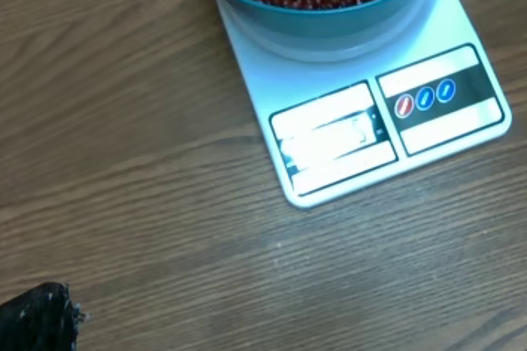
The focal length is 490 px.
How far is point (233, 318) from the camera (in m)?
0.30
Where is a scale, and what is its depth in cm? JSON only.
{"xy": [376, 102], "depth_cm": 30.8}
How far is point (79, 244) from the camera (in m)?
0.31
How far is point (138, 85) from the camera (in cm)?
34.3
